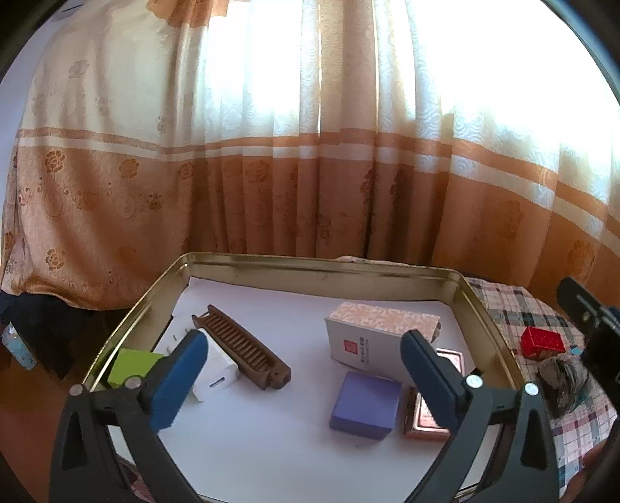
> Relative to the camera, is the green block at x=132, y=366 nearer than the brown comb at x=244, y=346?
Yes.
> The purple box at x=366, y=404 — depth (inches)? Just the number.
4.8
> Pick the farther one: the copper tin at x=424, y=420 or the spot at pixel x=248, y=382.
spot at pixel x=248, y=382
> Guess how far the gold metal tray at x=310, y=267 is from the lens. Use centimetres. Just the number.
22.2
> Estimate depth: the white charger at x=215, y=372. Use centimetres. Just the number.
13.6
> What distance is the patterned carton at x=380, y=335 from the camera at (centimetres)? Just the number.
13.6
